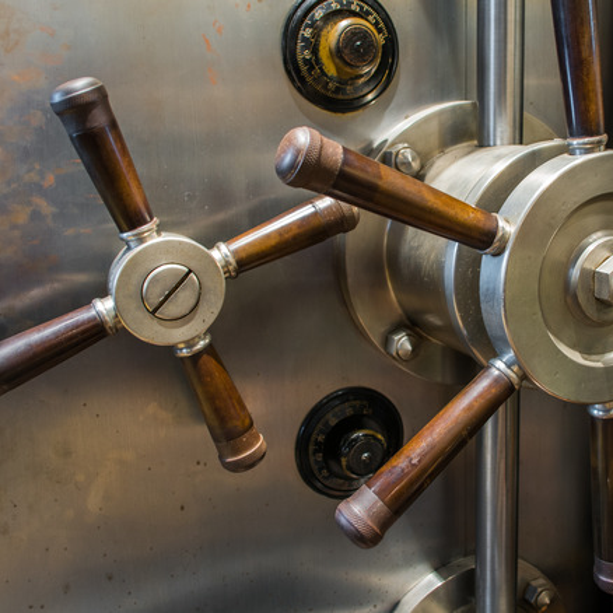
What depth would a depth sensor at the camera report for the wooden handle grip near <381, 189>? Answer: 593mm.
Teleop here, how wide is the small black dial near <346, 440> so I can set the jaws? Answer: 102mm.
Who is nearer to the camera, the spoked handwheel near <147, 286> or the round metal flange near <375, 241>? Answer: The spoked handwheel.
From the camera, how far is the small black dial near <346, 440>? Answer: 836mm.
